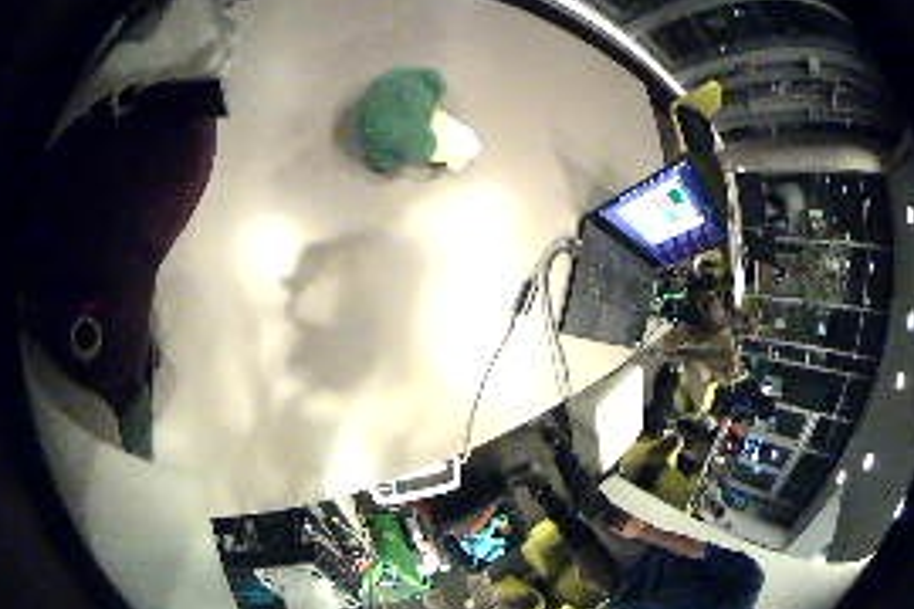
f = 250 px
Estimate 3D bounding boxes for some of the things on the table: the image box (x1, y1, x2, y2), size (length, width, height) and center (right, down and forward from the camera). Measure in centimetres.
green plush toy: [355, 68, 447, 173], [14.1, 9.3, 9.4], [-8.2, -22.6, 27.1] cm

